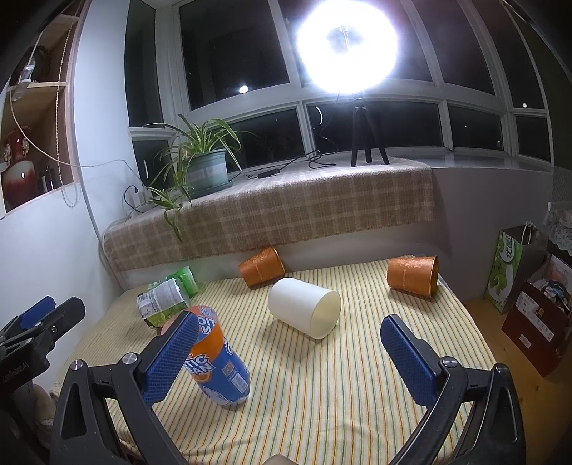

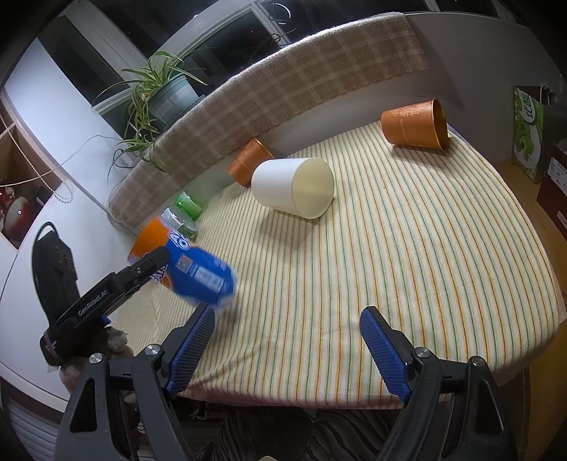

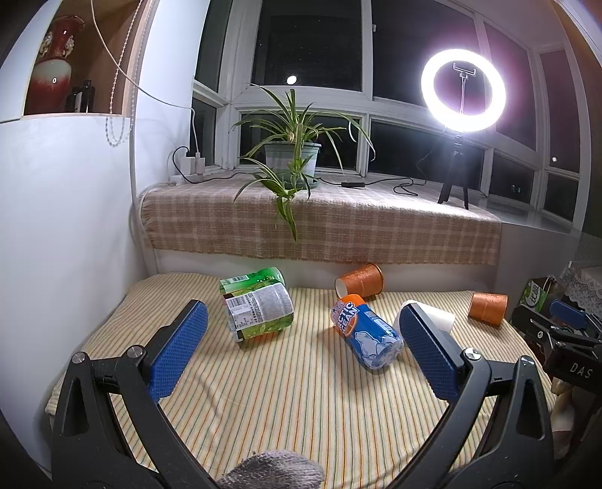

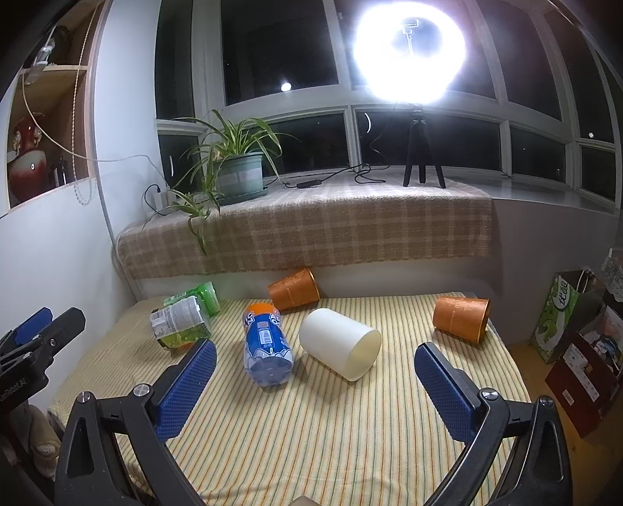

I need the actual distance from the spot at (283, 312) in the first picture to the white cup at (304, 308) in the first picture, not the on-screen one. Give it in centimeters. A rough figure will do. 4 centimeters
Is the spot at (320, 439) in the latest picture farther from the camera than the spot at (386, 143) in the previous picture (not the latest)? no
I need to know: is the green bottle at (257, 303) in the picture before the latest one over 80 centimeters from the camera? no
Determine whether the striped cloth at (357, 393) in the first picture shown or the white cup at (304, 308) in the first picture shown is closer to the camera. the striped cloth
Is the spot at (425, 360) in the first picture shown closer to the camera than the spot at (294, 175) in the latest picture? yes
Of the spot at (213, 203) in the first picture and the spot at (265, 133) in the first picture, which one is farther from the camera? the spot at (265, 133) in the first picture
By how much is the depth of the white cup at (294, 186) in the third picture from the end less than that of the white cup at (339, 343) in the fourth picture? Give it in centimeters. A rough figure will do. 5 centimeters
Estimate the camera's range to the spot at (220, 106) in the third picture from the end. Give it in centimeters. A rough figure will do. 34 centimeters
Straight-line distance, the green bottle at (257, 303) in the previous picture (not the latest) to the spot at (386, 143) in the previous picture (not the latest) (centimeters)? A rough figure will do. 113 centimeters
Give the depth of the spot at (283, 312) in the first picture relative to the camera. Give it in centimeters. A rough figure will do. 31 centimeters
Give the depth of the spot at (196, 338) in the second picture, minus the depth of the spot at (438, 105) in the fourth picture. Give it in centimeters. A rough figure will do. -77 centimeters
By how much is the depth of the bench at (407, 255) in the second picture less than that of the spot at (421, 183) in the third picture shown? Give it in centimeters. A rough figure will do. 95 centimeters
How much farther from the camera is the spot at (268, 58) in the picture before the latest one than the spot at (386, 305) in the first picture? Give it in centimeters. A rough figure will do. 63 centimeters
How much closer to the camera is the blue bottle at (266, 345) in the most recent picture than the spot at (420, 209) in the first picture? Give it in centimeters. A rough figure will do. 14 centimeters
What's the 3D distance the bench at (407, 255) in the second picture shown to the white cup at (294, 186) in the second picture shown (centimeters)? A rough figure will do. 14 centimeters
